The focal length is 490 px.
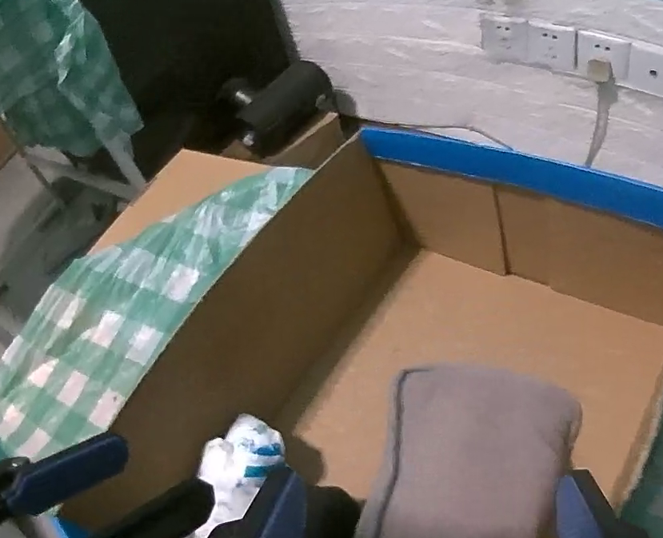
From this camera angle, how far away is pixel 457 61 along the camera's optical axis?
85.2 centimetres

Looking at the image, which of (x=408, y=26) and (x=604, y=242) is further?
(x=408, y=26)

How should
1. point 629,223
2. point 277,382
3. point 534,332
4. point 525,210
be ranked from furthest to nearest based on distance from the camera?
point 277,382, point 534,332, point 525,210, point 629,223

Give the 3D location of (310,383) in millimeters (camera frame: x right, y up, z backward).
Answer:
(-15, -79, -339)

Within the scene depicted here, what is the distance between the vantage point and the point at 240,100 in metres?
1.026

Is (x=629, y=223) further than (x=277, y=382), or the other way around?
(x=277, y=382)

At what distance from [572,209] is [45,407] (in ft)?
1.590

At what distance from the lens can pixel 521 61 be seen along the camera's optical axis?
75.7 cm

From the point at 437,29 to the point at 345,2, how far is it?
8.34 inches

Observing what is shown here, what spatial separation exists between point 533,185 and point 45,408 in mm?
467

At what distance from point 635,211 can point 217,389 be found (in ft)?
0.839

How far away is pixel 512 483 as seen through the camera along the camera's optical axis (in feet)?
0.688

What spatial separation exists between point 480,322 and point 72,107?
704mm

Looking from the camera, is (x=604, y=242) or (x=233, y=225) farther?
(x=233, y=225)

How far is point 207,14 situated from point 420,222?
0.807 m

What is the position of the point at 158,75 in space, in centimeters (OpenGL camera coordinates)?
(-35.0, 38.6, -88.5)

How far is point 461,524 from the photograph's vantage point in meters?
0.205

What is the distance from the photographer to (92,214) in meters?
1.351

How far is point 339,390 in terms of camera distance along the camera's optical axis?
32.8 centimetres

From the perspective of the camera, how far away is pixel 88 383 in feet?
1.407

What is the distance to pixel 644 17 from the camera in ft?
1.781

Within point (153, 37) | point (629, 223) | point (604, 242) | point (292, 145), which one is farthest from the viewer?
point (292, 145)

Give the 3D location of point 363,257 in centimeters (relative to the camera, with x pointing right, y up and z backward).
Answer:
(2.3, 0.9, -36.1)
